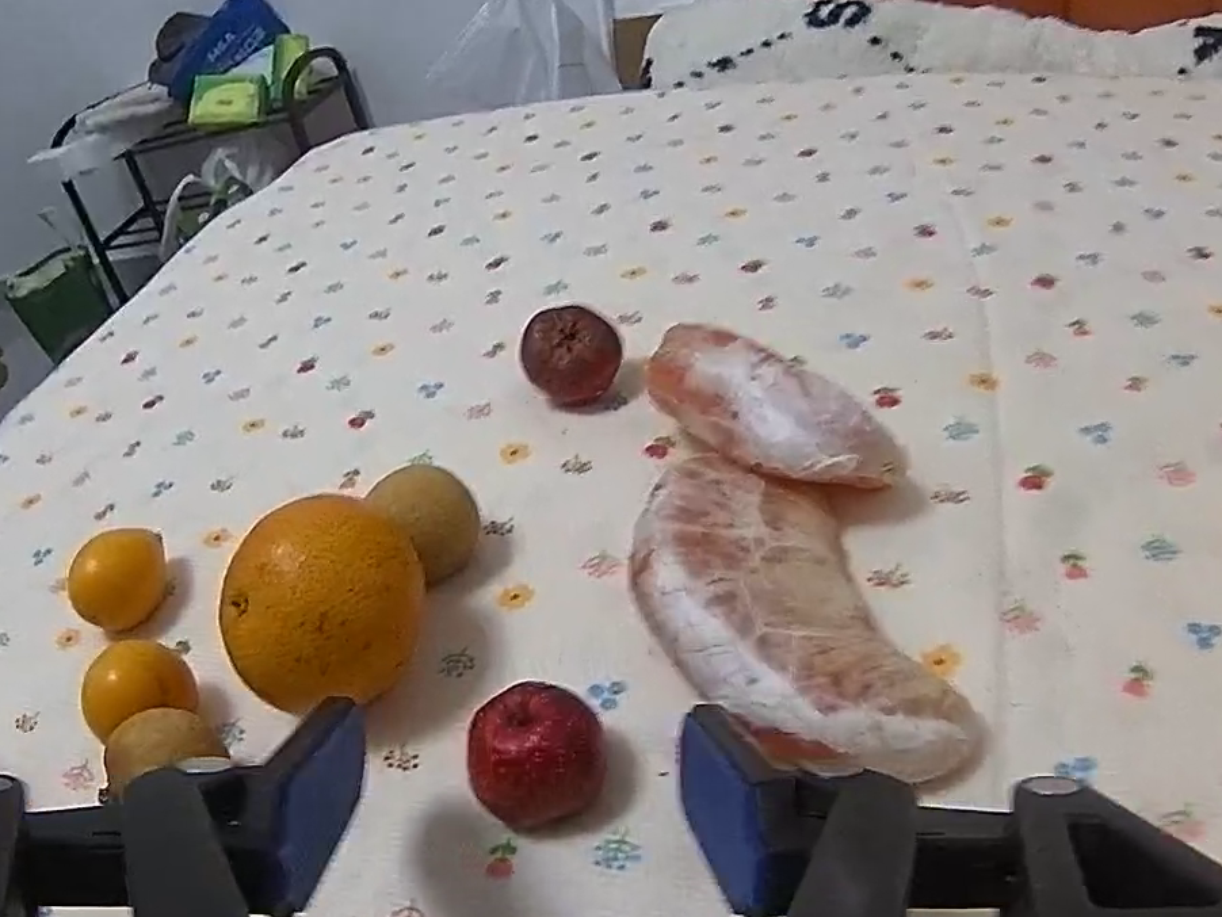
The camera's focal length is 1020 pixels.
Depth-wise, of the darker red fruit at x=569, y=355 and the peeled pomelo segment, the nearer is the peeled pomelo segment.
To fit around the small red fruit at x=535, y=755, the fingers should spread 2.4 centimeters.
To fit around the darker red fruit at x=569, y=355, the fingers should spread 2.6 centimeters.
